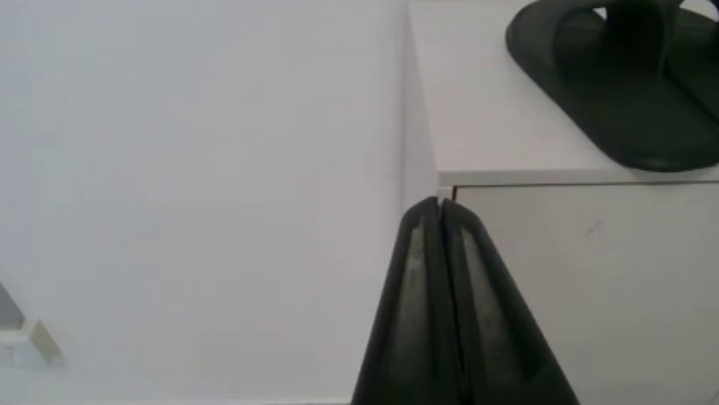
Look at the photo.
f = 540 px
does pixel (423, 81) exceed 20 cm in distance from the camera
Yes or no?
yes
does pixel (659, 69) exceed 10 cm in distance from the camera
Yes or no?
yes
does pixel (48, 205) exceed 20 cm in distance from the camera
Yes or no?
yes
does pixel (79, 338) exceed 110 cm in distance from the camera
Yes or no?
no
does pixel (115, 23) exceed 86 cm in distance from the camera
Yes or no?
no
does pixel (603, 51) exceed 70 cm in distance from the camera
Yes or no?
no
